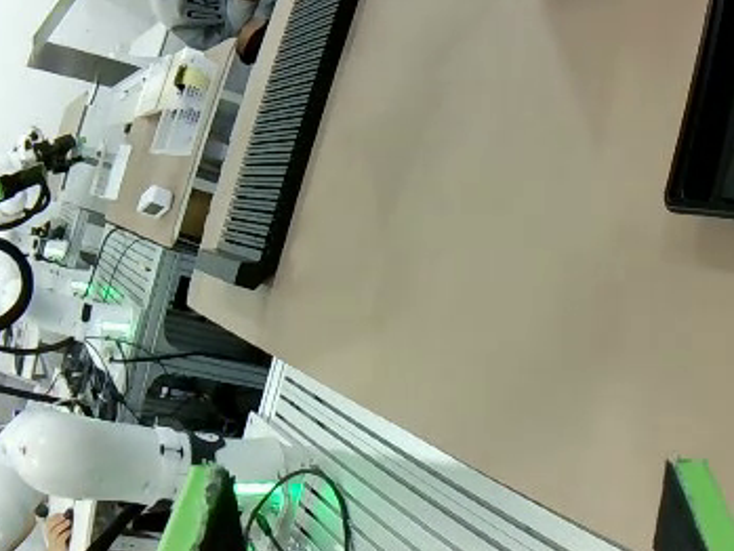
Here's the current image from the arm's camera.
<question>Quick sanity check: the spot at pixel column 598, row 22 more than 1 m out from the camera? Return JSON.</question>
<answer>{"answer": false}</answer>
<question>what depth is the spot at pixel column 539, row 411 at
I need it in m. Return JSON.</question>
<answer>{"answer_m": 0.501}</answer>
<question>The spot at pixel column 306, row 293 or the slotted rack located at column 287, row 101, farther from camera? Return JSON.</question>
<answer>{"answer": "slotted rack located at column 287, row 101"}</answer>
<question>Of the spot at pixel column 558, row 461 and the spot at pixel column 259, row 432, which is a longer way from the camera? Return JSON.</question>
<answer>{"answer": "spot at pixel column 259, row 432"}</answer>
